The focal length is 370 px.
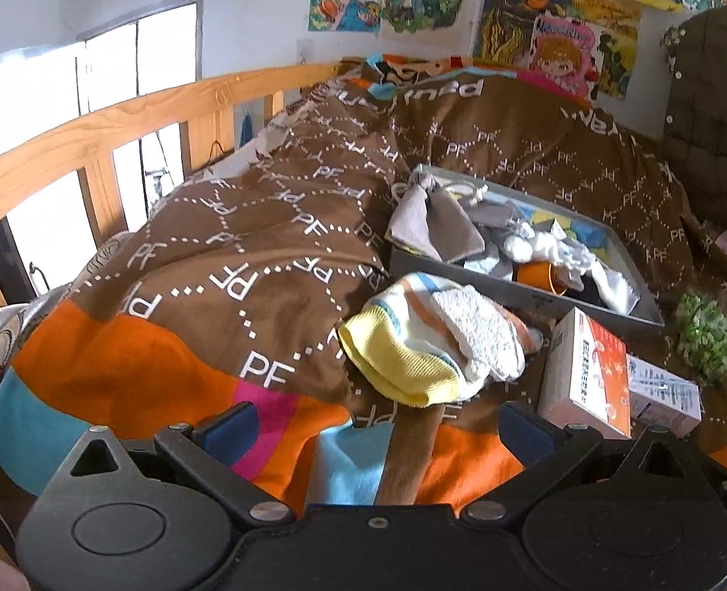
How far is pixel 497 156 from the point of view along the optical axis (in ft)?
1.99

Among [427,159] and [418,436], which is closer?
[418,436]

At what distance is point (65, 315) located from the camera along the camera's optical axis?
8.11 inches

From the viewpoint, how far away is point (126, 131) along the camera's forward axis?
34.0 centimetres

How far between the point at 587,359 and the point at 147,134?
547 millimetres

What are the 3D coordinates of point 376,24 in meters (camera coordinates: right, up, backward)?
(0.031, 0.898, -0.985)

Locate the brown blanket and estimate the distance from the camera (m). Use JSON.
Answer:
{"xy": [256, 232], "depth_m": 0.304}

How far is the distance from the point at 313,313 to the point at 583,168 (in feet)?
2.06

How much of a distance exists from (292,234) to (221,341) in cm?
11.6

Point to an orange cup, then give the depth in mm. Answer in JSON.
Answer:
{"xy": [536, 276], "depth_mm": 366}

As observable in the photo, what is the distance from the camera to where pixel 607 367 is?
0.28 metres

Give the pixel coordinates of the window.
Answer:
[93, 103]

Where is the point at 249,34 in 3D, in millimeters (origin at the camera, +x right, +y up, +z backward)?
(-437, 985, -1091)

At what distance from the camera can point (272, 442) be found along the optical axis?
19.9 cm

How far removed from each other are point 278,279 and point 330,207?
0.13 meters

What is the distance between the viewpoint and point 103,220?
1.142 ft

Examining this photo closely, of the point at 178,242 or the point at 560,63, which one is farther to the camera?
the point at 560,63

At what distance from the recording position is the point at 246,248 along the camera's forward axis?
0.871 feet

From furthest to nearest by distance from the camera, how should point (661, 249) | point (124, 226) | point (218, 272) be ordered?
point (661, 249) > point (124, 226) > point (218, 272)

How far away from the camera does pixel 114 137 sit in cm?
32.5
